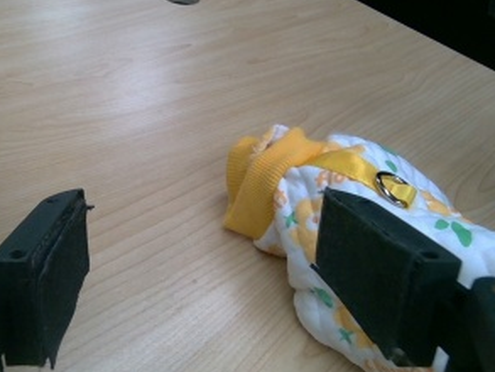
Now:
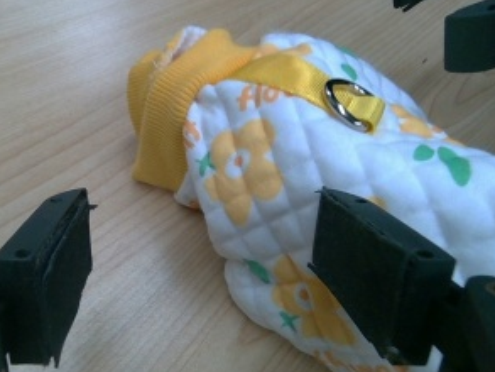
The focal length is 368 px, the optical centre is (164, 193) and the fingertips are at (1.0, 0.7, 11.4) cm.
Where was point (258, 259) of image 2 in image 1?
[325, 288]
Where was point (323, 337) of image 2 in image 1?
[372, 347]
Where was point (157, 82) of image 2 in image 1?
[257, 161]
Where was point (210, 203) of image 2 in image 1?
[292, 247]
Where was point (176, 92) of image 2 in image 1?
[270, 169]
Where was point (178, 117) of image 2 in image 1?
[271, 187]
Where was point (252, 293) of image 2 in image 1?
[318, 314]
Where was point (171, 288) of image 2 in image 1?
[250, 311]
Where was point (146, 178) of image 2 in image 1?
[234, 227]
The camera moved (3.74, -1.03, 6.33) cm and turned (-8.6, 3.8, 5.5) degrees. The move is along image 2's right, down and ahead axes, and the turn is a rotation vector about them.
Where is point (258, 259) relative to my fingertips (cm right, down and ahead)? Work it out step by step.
In image 1: (325, 288)
Lens distortion: small
Corrected for the turn = (325, 288) rotated by (8.6, -3.8, -5.5) degrees = (299, 215)
Disparity in y = 215 - 259 = -44 px
Pixels from centre = 215 - 193 = 22 px
Depth = (focal length * move down - pixels from centre * move ahead) / disparity = (368 * (-1.03) - 22 * 6.33) / (-44) = (-379.04 - 139.26) / (-44) = -518.3 / (-44) = 11.8 cm
Right of the camera = (x - centre x) * depth / focal length = (258 - 164) * 11.8 / 368 = 3.0 cm
Down from the camera = (y - centre y) * depth / focal length = (259 - 193) * 11.8 / 368 = 2.1 cm
From the fingertips = (right, down, depth) - fingertips = (3.0, 2.1, 11.8) - (1.0, 0.7, 11.4) = (2.0, 1.4, 0.4) cm
Would the fingertips close on that exact spot? maybe
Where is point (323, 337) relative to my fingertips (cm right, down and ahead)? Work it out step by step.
In image 1: (372, 347)
Lens distortion: small
Corrected for the turn = (372, 347) rotated by (8.6, -3.8, -5.5) degrees = (343, 264)
Disparity in y = 264 - 337 = -73 px
Pixels from centre = 264 - 193 = 71 px
Depth = (focal length * move down - pixels from centre * move ahead) / disparity = (368 * (-1.03) - 71 * 6.33) / (-73) = (-379.04 - 449.43) / (-73) = -828.47 / (-73) = 11.3 cm
Right of the camera = (x - centre x) * depth / focal length = (323 - 164) * 11.3 / 368 = 4.9 cm
Down from the camera = (y - centre y) * depth / focal length = (337 - 193) * 11.3 / 368 = 4.4 cm
From the fingertips = (right, down, depth) - fingertips = (4.9, 4.4, 11.3) - (1.0, 0.7, 11.4) = (3.9, 3.7, -0.1) cm
Would the fingertips close on that exact spot? no
